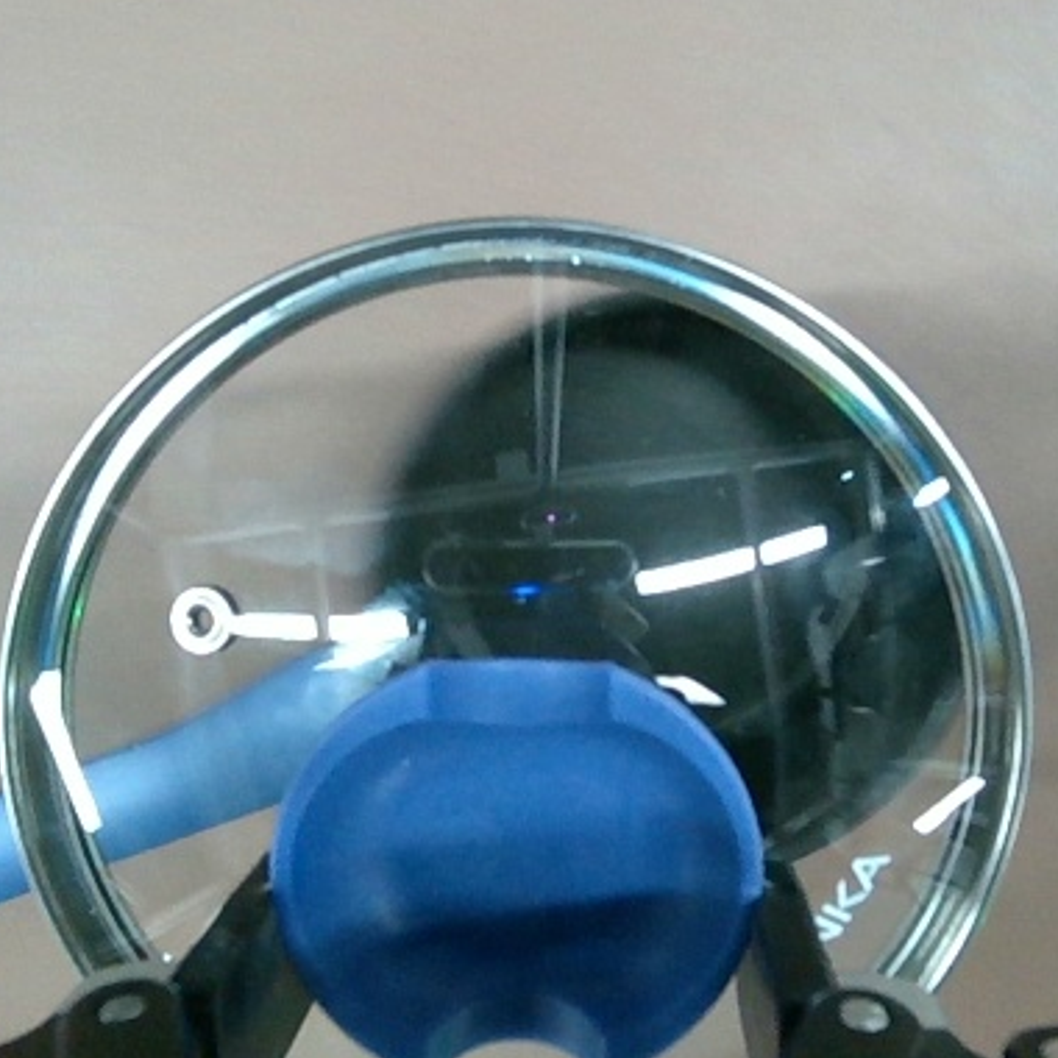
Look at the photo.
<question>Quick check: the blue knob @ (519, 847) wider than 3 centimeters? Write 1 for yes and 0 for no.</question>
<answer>1</answer>
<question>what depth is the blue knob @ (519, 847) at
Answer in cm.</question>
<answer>14 centimeters</answer>
